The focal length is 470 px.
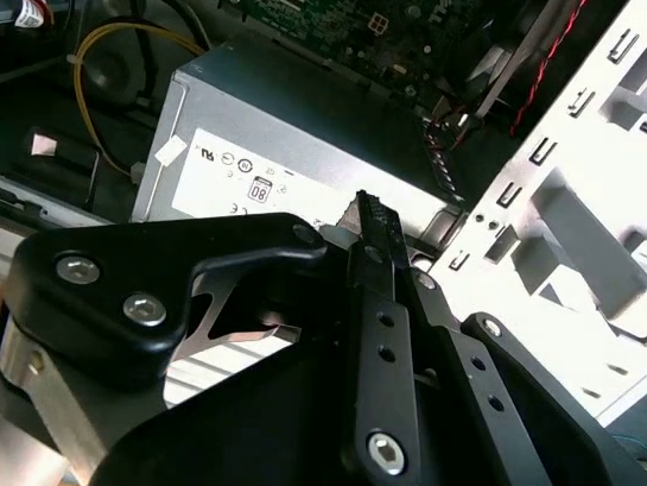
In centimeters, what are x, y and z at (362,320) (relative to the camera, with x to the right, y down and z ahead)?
(0.8, 1.5, 9.0)

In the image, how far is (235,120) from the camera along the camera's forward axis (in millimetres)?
202

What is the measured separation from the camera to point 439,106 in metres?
0.304

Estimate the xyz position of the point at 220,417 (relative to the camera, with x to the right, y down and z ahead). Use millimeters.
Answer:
(-15, 25, 68)

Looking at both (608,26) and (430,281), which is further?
(608,26)

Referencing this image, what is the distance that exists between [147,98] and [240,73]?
154 millimetres

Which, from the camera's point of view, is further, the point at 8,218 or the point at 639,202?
the point at 639,202

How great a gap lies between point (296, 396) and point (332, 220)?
0.151m

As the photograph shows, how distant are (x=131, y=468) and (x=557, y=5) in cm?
19.5

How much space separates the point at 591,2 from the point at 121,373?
19.2cm

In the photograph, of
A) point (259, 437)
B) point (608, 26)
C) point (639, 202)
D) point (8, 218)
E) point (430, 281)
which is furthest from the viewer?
point (639, 202)

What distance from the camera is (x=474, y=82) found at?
0.793 feet

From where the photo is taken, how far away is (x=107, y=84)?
0.347m

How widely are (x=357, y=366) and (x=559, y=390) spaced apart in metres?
0.052

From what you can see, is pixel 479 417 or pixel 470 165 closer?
pixel 479 417

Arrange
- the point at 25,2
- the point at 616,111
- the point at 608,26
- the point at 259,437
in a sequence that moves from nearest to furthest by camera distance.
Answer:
the point at 259,437, the point at 608,26, the point at 25,2, the point at 616,111

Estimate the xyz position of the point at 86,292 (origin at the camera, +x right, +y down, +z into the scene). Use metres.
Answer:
(-0.037, 0.008, 0.073)

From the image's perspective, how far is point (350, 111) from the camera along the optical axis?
26.7 cm

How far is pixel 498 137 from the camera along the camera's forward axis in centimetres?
22.3

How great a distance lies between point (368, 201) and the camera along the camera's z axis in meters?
0.163

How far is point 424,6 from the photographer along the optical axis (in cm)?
30.0

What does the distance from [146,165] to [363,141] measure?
0.334 ft

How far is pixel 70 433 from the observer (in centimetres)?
7.0
